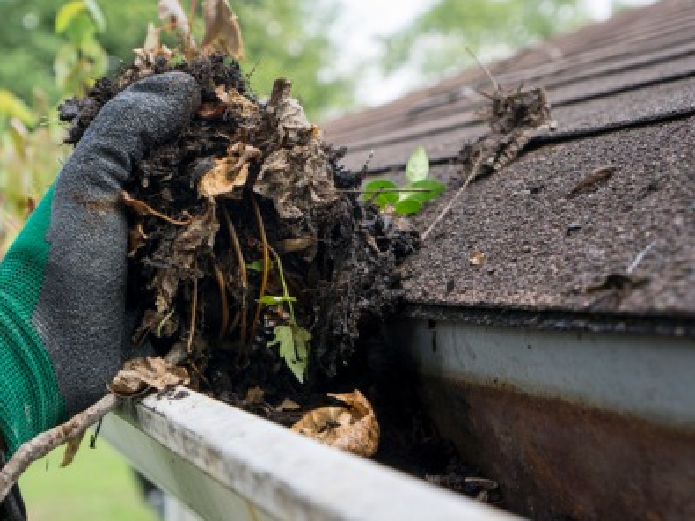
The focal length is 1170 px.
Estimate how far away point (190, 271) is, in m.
0.503
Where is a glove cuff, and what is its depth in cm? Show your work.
Location: (2, 340)
Edge pixels: (2, 449), (51, 189)
Size in the image = sqrt((51 - 2)^2 + (449 - 189)^2) = 265 px
True size: about 11.2 cm
Distance from the camera = focal length * true size / size in the image = 1170 * 11.2 / 265 = 49.4 cm
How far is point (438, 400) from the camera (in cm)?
49.6
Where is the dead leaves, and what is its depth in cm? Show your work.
Location: (294, 161)
Edge pixels: (282, 80), (303, 215)
Size in the image = sqrt((303 - 282)^2 + (215 - 80)^2) = 137 px
True size: about 5.9 cm
Distance from the camera = focal length * true size / size in the image = 1170 * 5.9 / 137 = 50.4 cm
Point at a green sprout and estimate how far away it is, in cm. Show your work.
Location: (291, 330)
Edge pixels: (271, 249), (303, 381)
Size in the image = sqrt((303 - 271)^2 + (381 - 249)^2) = 136 px
True size: about 5.9 cm
Distance from the camera = focal length * true size / size in the image = 1170 * 5.9 / 136 = 50.8 cm
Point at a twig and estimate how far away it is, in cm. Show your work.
Location: (264, 270)
Edge pixels: (248, 345), (254, 196)
Size in the image = sqrt((254 - 248)^2 + (345 - 196)^2) = 149 px
True size: about 6.4 cm
Distance from the camera = focal length * true size / size in the image = 1170 * 6.4 / 149 = 50.3 cm
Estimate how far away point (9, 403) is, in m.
0.488
